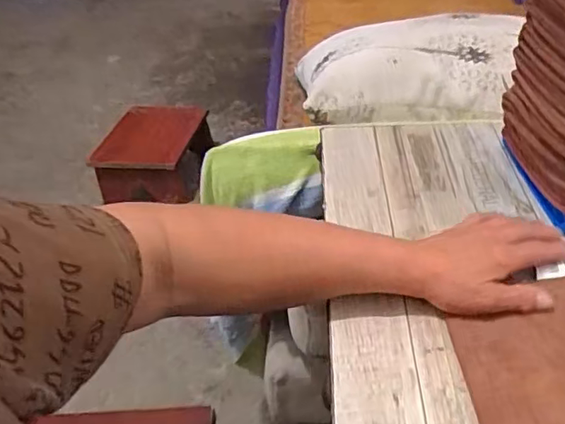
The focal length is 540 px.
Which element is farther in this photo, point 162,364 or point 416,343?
point 162,364

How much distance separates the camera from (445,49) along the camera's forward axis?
791mm

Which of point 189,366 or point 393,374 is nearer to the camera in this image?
point 393,374

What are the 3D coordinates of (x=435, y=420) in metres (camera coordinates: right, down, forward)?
(0.109, 0.147, 0.383)

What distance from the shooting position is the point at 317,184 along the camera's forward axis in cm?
67.1

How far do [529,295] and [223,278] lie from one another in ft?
0.804

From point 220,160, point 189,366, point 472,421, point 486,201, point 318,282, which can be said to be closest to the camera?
point 472,421

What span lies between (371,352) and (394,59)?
1.542 ft

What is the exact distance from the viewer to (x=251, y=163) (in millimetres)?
676

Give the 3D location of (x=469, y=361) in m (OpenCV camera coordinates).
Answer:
(0.144, 0.114, 0.406)

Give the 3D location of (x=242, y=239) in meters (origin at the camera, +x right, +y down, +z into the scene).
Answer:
(-0.028, 0.019, 0.399)

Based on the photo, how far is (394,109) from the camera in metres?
0.734

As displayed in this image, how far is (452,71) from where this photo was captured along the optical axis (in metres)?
0.757

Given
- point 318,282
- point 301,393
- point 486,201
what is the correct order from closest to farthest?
1. point 318,282
2. point 486,201
3. point 301,393

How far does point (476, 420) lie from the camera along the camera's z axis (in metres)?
0.375

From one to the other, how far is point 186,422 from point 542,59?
0.563 m

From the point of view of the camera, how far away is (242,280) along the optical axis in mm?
406

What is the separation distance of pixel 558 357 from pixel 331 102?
0.442 metres

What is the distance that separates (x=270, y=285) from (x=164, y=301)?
0.075 m

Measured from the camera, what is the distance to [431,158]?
0.588m

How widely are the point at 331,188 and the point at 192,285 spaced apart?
216 mm

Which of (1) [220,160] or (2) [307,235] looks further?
(1) [220,160]

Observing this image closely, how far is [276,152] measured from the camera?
67.8 cm
